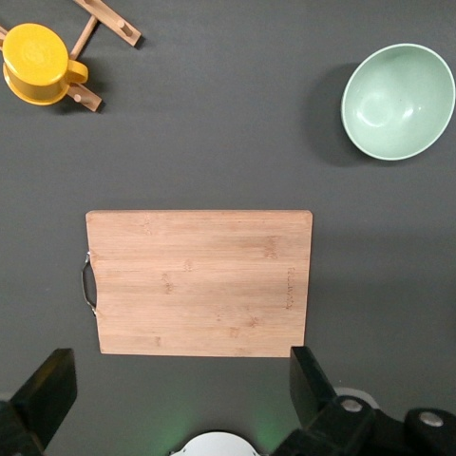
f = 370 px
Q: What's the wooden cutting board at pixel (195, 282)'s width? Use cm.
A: Maybe 32.3cm.
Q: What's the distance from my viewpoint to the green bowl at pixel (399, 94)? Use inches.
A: 19.0in or so.
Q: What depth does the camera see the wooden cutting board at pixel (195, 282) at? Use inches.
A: About 22.2in.
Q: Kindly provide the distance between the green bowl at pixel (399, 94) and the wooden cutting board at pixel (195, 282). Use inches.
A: Around 15.1in.
